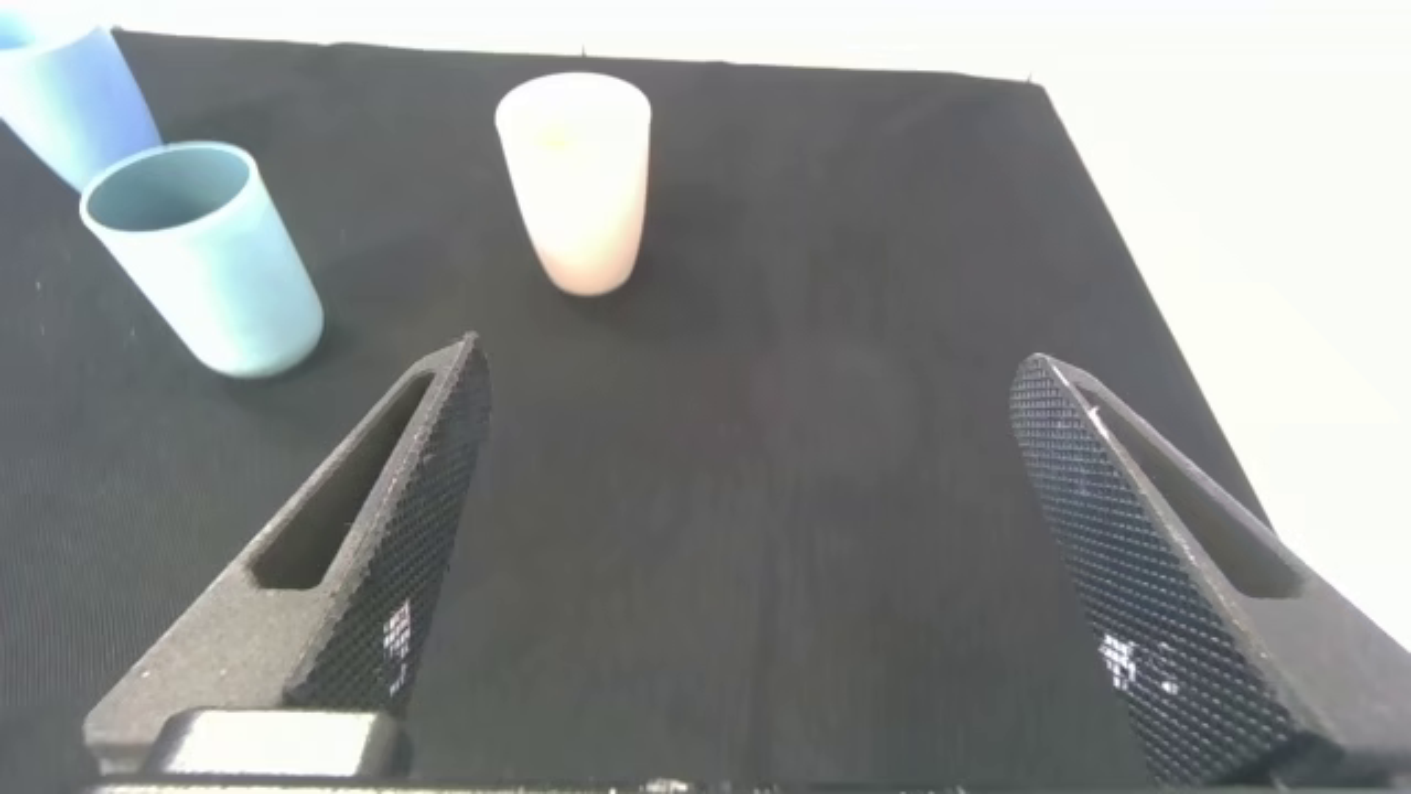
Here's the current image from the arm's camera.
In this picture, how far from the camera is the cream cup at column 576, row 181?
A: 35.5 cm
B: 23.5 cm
A
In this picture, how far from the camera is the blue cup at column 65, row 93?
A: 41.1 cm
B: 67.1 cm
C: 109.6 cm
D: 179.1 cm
A
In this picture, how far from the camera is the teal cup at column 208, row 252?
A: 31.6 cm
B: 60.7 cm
A
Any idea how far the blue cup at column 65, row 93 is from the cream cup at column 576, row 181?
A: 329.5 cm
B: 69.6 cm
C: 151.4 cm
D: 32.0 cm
D
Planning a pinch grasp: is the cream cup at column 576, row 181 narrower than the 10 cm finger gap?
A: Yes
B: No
A
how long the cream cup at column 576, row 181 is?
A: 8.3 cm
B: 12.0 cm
B
